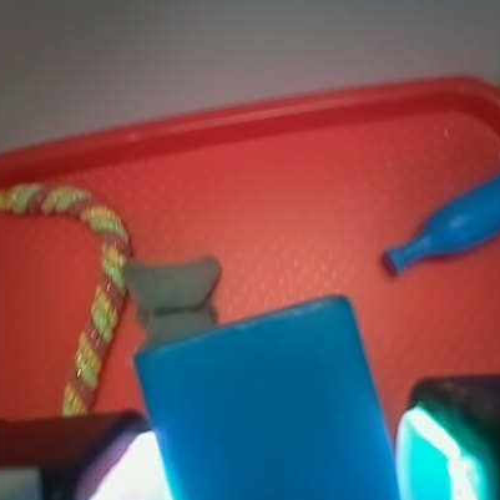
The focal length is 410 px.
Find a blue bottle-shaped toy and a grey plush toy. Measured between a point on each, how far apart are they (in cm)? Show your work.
Blue bottle-shaped toy: pixel (474, 220), depth ≈ 25.0 cm
Grey plush toy: pixel (173, 289), depth ≈ 24.3 cm
Offset across the image ≈ 18.7 cm
Depth offset = 25.0 − 24.3 = 0.7 cm
Straight-line distance = √(offset across the image² + depth offset²) = √(18.7² + 0.7²) = 18.7 cm
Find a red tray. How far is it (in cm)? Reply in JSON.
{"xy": [279, 152], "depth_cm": 28.0}
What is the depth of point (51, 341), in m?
0.267
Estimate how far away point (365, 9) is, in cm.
21.3
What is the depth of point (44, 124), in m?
0.258
